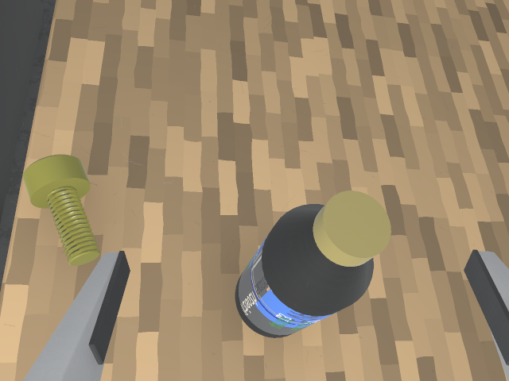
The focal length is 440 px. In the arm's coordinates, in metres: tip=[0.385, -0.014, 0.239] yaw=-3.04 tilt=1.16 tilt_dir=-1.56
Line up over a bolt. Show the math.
Bolt: pixel (62, 197)
Where the gripper would land, going straight down: (219, 336)
Offset right in the image ≈ -0.109 m
Offset up in the image ≈ 0.078 m
Image right, in the arm's axes = (cos(yaw), sin(yaw)) = (cos(-3.04), sin(-3.04)) = (-0.995, -0.101)
Image up, in the arm's axes = (-sin(yaw), cos(yaw)) = (0.101, -0.995)
Move = offset right × image right + offset up × image up = -0.109 × (-0.995, -0.101) + 0.078 × (0.101, -0.995) = (0.116, -0.067) m
New position = tip + move = (0.385, -0.014) + (0.116, -0.067) = (0.501, -0.081) m
Distance to move = √(0.116² + (-0.067)²) = 0.134 m
Lined up before moving (within 0.02 m)? 0.134 ≥ 0.02, so no
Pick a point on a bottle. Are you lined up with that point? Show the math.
Bottle: pixel (312, 264)
Where the gripper would land, going straight down: (219, 336)
Offset right in the image ≈ 0.025 m
Offset up in the image ≈ 0.017 m
Image right, in the arm's axes = (cos(yaw), sin(yaw)) = (cos(-3.04), sin(-3.04)) = (-0.995, -0.101)
Image up, in the arm's axes = (-sin(yaw), cos(yaw)) = (0.101, -0.995)
Move = offset right × image right + offset up × image up = 0.025 × (-0.995, -0.101) + 0.017 × (0.101, -0.995) = (-0.023, -0.019) m
New position = tip + move = (0.385, -0.014) + (-0.023, -0.019) = (0.362, -0.033) m
Distance to move = √((-0.023)² + (-0.019)²) = 0.030 m
Lined up (within 0.02 m)? 0.030 ≥ 0.02, so no
